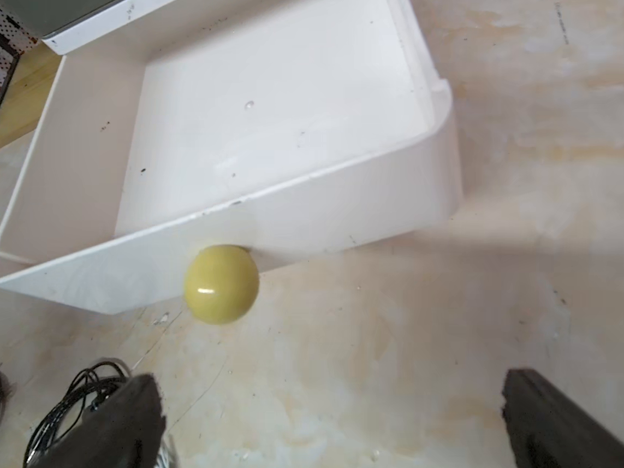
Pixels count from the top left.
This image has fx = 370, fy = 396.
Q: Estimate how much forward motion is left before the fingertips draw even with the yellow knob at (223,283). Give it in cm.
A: I'd say 4.5 cm.
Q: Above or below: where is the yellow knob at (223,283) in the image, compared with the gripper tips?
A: In the image, the yellow knob at (223,283) is above the gripper tips.
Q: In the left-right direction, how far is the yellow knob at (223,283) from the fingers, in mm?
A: 41 mm left to line up with the yellow knob at (223,283).
